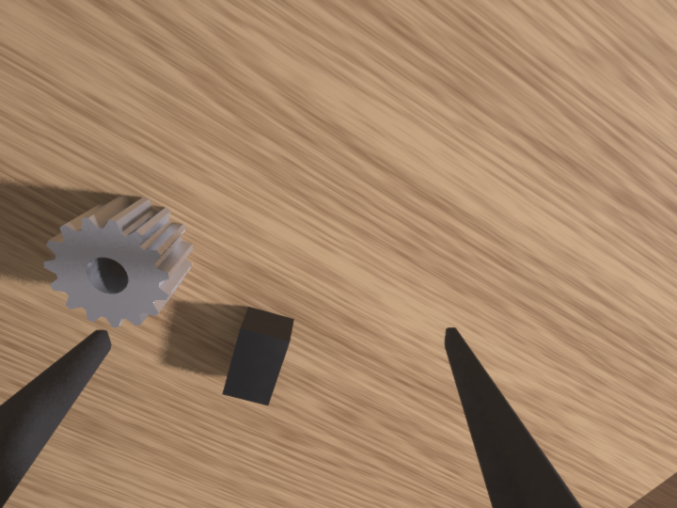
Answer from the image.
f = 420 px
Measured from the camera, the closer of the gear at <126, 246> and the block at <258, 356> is the gear.
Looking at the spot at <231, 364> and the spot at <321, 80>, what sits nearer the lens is the spot at <321, 80>.
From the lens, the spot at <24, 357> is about 173 mm away.
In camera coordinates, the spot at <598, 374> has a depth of 174 mm.
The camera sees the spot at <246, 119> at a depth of 133 mm.
